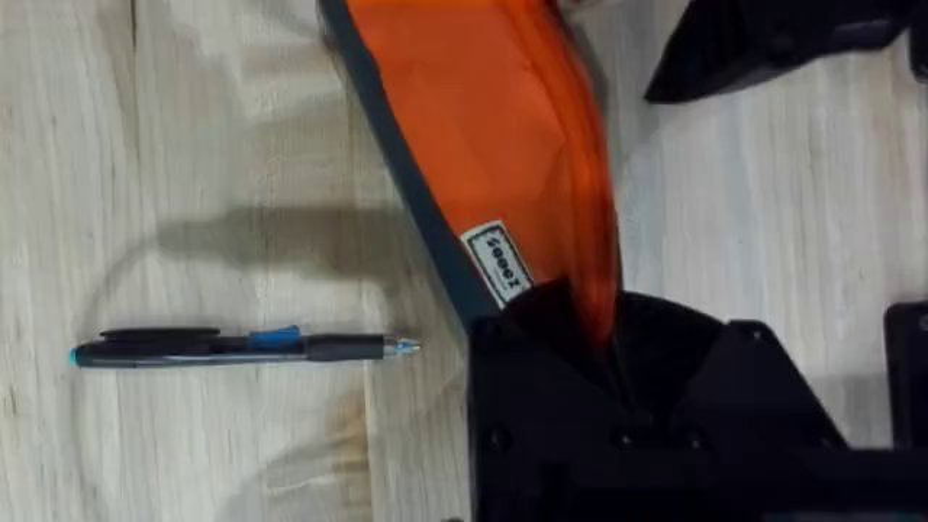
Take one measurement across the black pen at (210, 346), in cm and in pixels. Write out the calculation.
Physical size ≈ 14.5 cm
Edges: (74, 348), (419, 345)
Apparent size = √((419 - 74)² + (348 - 345)²) = 345 px
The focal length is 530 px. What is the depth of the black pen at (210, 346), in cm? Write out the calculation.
Depth = focal length · physical size / apparent size = 530 · 14.5 / 345 = 22.3 cm
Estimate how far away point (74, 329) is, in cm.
22.8
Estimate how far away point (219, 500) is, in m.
0.24
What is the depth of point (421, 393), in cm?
25.2
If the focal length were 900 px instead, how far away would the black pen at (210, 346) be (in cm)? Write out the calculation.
Depth = focal length · physical size / apparent size = 900 · 14.5 / 345 = 37.8 cm
